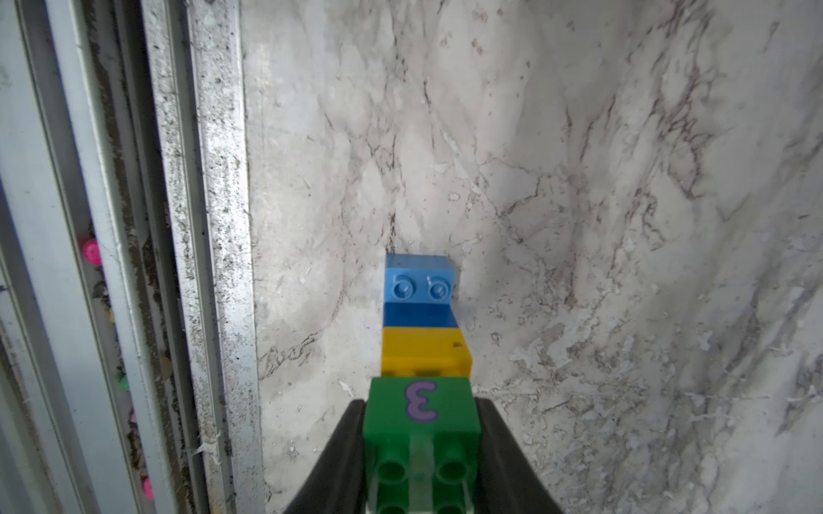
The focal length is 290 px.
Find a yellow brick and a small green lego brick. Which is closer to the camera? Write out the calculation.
Yellow brick: pixel (421, 352), depth ≈ 10.6 cm
Small green lego brick: pixel (421, 422), depth ≈ 7.9 cm
Compare the depths: 7.9 < 10.6
Closer: small green lego brick
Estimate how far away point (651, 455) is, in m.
0.21
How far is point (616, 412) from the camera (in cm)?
19.6
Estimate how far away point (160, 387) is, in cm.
15.9
